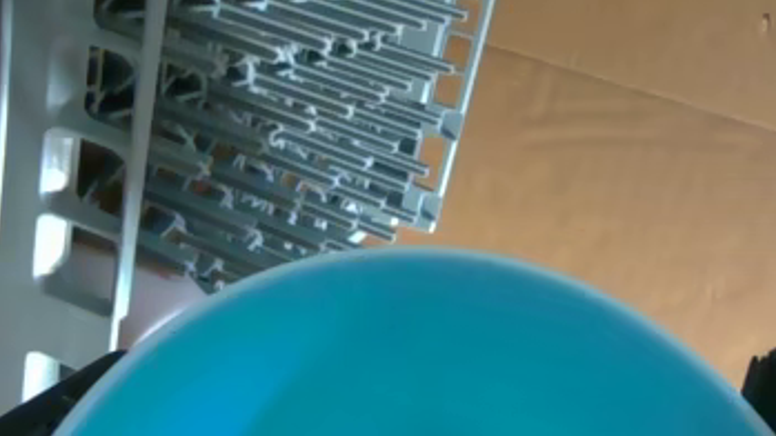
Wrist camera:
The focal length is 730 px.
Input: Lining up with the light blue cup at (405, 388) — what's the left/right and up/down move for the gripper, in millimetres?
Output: 5 left, 1 down
